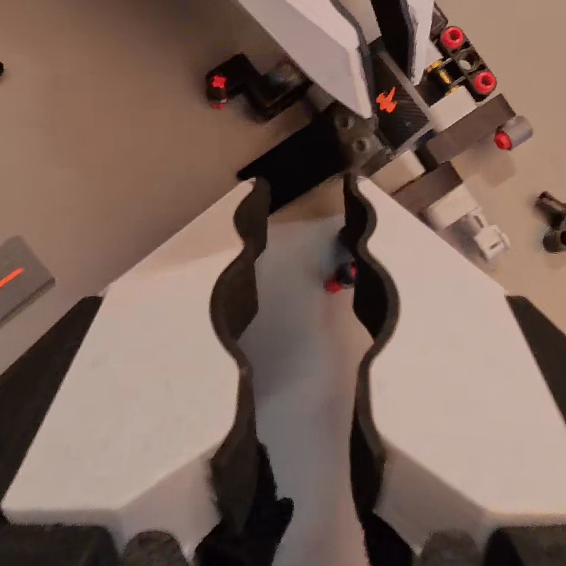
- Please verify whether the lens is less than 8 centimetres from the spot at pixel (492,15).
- No
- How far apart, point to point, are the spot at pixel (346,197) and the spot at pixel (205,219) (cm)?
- About 3.9 centimetres apart.
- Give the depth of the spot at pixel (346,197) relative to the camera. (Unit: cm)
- About 13.7 centimetres from the camera.
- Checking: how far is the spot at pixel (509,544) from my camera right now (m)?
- Maybe 0.063 metres.
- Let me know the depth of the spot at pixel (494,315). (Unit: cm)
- Roughly 9.0 centimetres from the viewpoint.
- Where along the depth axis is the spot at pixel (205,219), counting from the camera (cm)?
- 11.4 centimetres from the camera.
